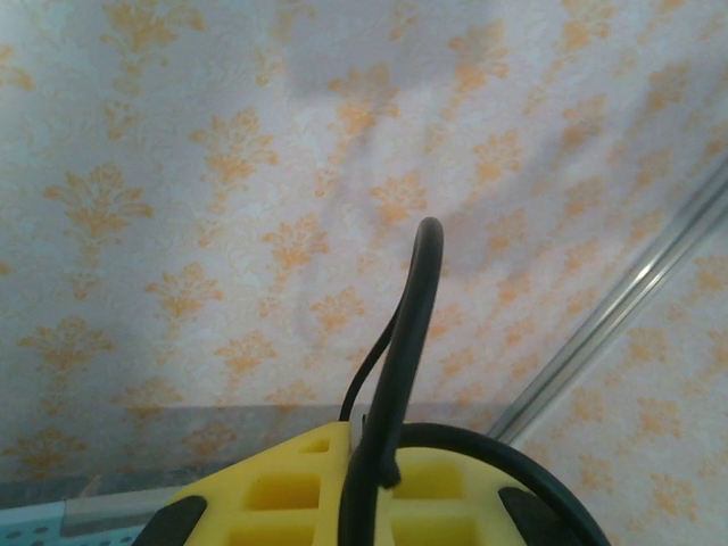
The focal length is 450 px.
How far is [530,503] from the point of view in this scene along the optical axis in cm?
6.1

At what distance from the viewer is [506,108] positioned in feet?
1.191

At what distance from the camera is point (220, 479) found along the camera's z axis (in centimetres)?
6.9

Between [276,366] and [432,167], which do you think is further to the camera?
[276,366]

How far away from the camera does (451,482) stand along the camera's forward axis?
0.071 meters

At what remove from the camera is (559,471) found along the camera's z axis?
0.676m

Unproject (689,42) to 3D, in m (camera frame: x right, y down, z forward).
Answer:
(0.295, -0.206, 0.395)

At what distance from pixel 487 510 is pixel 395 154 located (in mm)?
314

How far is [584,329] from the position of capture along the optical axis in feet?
2.112

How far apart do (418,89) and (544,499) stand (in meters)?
0.308

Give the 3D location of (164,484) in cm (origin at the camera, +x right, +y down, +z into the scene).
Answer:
(-19.6, 21.2, 44.7)

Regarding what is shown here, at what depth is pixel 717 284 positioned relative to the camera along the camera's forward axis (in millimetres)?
547

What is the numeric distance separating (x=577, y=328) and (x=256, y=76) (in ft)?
1.868

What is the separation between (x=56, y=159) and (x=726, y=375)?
69.9 cm

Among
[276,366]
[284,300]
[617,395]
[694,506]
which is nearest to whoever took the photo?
[284,300]

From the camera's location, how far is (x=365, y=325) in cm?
46.0

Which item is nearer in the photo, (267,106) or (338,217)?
(267,106)
